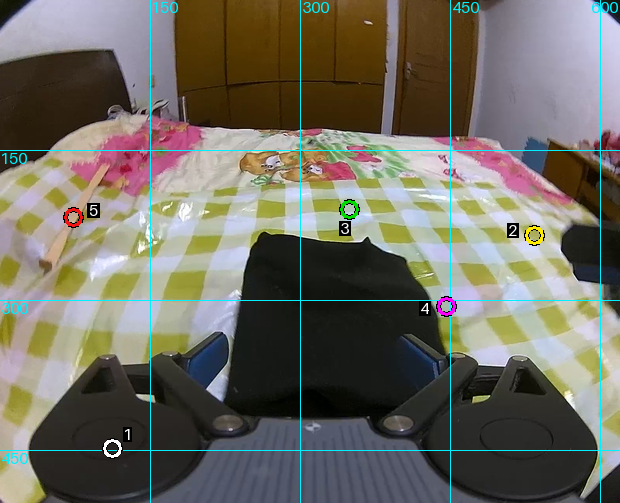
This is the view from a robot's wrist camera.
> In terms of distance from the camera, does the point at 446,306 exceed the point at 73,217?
No.
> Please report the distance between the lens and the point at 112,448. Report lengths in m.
0.040 metres.
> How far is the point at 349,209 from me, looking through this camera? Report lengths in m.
0.541 metres.
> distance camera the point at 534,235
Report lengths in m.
0.465 metres.
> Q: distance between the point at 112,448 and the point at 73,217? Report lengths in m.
0.636 metres.
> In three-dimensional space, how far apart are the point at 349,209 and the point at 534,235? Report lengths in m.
0.391 metres.
